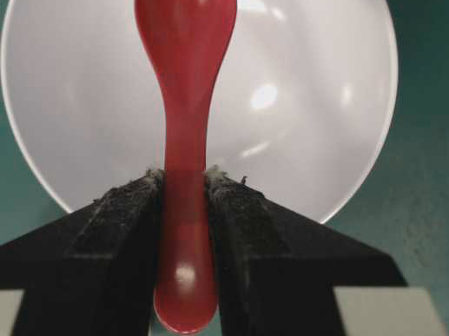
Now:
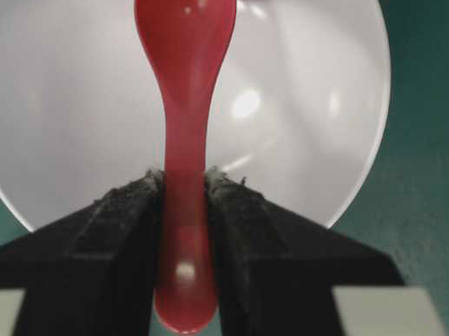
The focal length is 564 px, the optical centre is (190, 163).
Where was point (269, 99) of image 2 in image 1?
[286, 88]
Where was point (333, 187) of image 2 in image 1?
[345, 173]
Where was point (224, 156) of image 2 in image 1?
[244, 142]
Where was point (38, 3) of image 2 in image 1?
[70, 4]
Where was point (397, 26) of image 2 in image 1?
[407, 17]
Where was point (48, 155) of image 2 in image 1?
[81, 144]
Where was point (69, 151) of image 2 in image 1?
[100, 139]
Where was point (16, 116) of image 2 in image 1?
[52, 109]
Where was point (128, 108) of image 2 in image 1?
[153, 98]
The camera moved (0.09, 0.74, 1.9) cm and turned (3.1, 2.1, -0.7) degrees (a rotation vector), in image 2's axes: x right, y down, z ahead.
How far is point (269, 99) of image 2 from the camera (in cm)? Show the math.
In image 1: (286, 88)
Lens distortion: small
Without the rotation = (286, 88) rotated by (-3.1, -2.1, 0.7) degrees = (265, 120)
Parallax in y = 120 - 99 = 21 px
Pixels from centre = 120 - 163 = -43 px
Depth = (focal length × move down - pixels from centre × move ahead) / parallax = (564 × 0.74 - (-43) × 1.9) / 21 = (417.36 - (-81.7)) / 21 = 499.06 / 21 = 23.8 cm
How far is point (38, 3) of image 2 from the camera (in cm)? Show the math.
In image 1: (70, 4)
Lens distortion: small
Without the rotation = (70, 4) rotated by (-3.1, -2.1, 0.7) degrees = (52, 34)
Parallax in y = 34 - 3 = 31 px
Pixels from centre = 34 - 163 = -129 px
Depth = (focal length × move down - pixels from centre × move ahead) / parallax = (564 × 0.74 - (-129) × 1.9) / 31 = (417.36 - (-245.1)) / 31 = 662.46 / 31 = 21.4 cm
